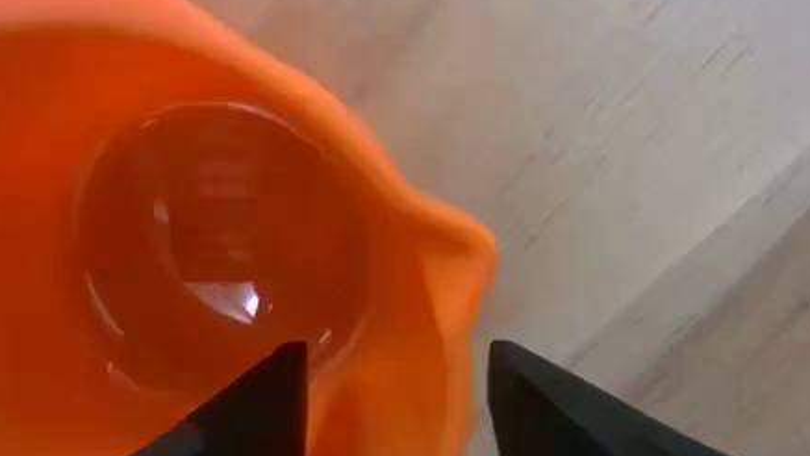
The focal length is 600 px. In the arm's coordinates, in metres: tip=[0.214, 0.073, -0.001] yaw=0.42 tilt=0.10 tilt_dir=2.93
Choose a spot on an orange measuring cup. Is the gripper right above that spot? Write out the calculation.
Orange measuring cup: at (32, 280)
Going straight down, the gripper lands at: (405, 370)
Offset right in the picture ≈ -0.069 m
Offset up in the picture ≈ 0.015 m
Picture right, in the arm's axes = (cos(yaw), sin(yaw)) = (cos(0.42), sin(0.42)) = (0.913, 0.408)
Picture up, in the arm's axes = (-sin(yaw), cos(yaw)) = (-0.408, 0.913)
Move = offset right × picture right + offset up × picture up = -0.069 × (0.913, 0.408) + 0.015 × (-0.408, 0.913) = (-0.069, -0.014) m
New position = tip + move = (0.214, 0.073) + (-0.069, -0.014) = (0.145, 0.059) m
Distance to move = √((-0.069)² + (-0.014)²) = 0.070 m
Lined up (within 0.02 m)? 0.070 ≥ 0.02, so no
